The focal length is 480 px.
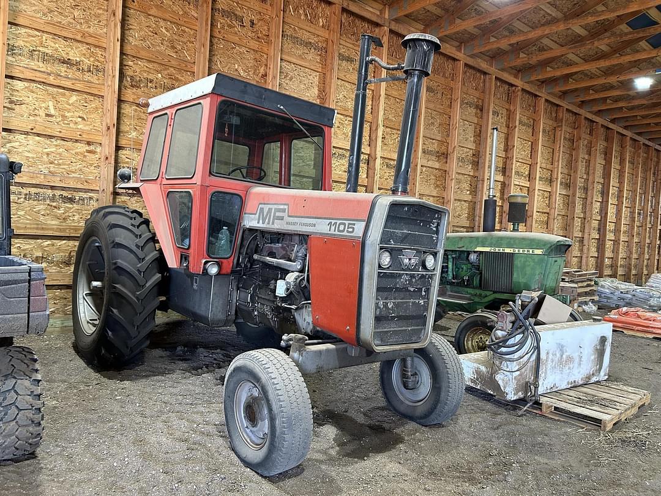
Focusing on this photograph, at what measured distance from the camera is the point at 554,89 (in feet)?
35.1

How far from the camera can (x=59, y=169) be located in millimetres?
5059

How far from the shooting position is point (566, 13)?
27.0 feet

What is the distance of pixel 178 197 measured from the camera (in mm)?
3684

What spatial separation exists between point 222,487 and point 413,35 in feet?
9.24

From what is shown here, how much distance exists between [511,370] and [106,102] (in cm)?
483

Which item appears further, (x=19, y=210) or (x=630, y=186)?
(x=630, y=186)

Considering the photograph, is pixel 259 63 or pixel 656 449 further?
pixel 259 63

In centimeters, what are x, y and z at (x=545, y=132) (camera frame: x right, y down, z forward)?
(495, -266, 1101)

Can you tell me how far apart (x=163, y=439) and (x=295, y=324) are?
106cm

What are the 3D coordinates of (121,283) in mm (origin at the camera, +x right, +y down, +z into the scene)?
(-1570, 269, 3584)

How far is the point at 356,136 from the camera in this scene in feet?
13.1

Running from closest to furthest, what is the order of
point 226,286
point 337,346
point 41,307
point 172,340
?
point 41,307
point 337,346
point 226,286
point 172,340

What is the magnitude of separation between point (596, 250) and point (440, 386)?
12.0 meters

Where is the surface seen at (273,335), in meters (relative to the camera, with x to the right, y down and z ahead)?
(-0.59, 0.91, 4.95)

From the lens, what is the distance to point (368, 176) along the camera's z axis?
304 inches

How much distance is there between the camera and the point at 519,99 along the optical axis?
10117mm

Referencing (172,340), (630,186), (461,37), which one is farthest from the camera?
(630,186)

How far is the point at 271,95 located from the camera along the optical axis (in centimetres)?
362

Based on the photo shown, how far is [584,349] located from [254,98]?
3.37 metres

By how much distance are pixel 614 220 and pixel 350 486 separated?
14.0 meters

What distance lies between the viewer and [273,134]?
3834 millimetres

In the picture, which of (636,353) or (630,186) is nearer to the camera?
(636,353)
